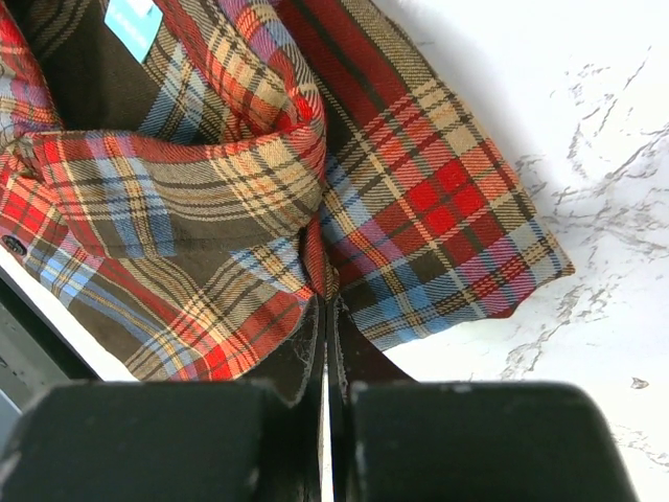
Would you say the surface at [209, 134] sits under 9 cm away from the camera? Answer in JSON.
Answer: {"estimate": false}
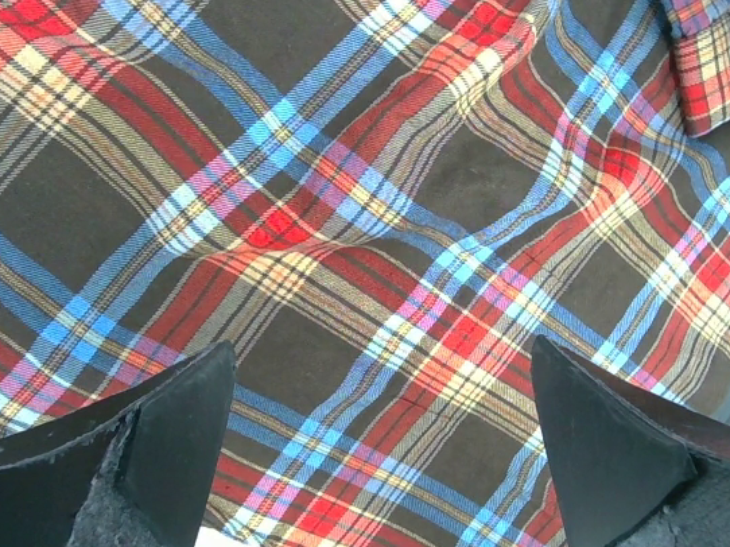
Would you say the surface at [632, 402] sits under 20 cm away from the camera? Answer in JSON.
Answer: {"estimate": true}
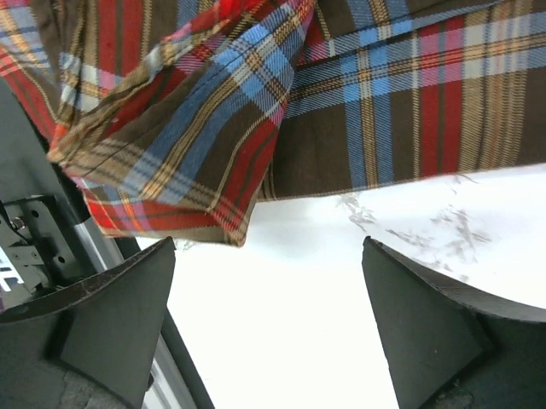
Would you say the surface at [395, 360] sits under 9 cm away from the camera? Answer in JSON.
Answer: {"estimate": false}
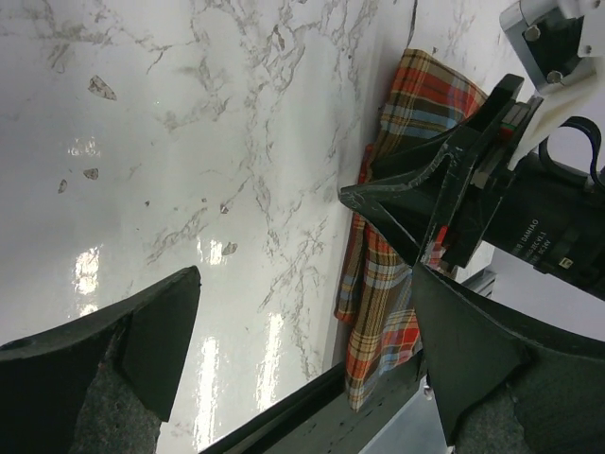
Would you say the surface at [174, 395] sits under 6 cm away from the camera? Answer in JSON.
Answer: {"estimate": false}
